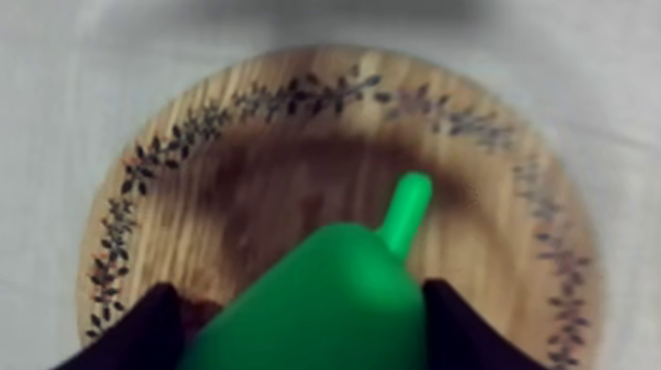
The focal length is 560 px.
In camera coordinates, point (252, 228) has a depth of 12.1 inches.
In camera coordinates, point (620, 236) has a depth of 11.6 inches.
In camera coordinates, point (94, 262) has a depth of 12.3 inches.
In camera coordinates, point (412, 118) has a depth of 11.3 inches.
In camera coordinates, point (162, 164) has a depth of 11.9 inches.
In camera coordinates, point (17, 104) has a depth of 12.4 inches.
